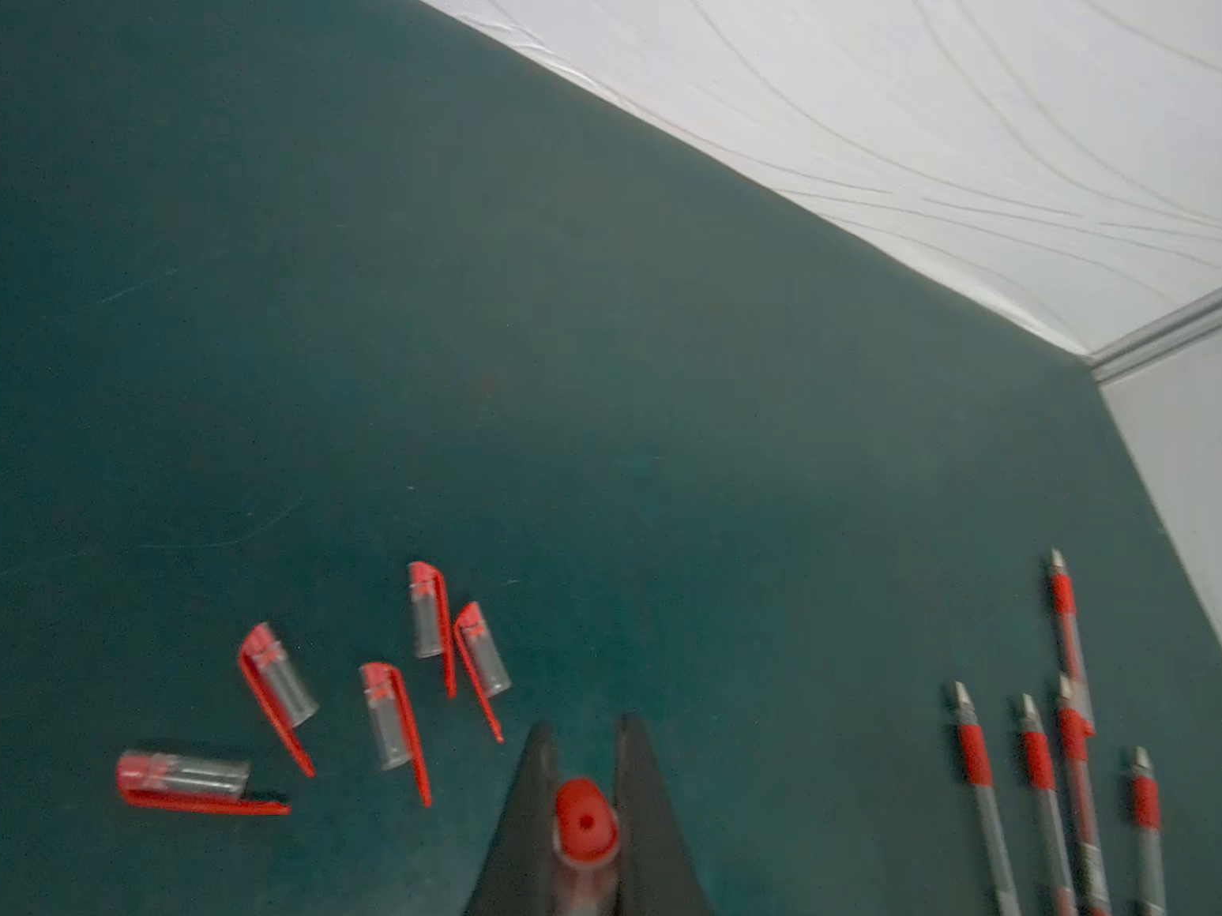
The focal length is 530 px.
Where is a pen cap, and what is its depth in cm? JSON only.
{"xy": [264, 649], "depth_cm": 18.9}
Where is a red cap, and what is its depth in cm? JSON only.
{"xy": [585, 817], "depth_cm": 7.6}
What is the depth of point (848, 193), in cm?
50.3
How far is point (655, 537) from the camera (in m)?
0.28
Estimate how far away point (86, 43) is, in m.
0.26
